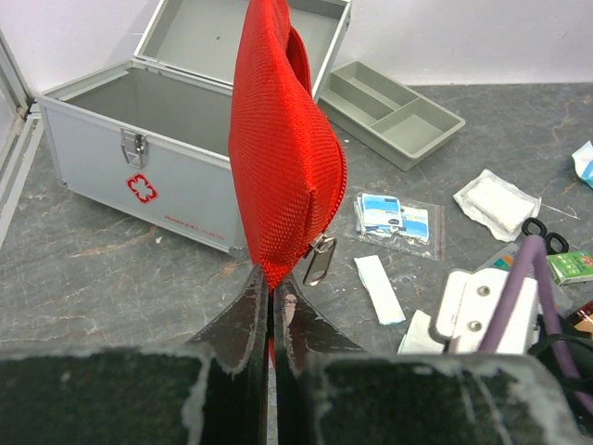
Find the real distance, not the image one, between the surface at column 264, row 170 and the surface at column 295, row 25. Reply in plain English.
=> approx 50.0cm
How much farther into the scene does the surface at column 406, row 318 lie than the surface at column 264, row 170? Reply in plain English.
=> The gap is 32.8cm.
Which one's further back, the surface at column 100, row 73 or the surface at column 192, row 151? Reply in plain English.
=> The surface at column 100, row 73, I'd say.
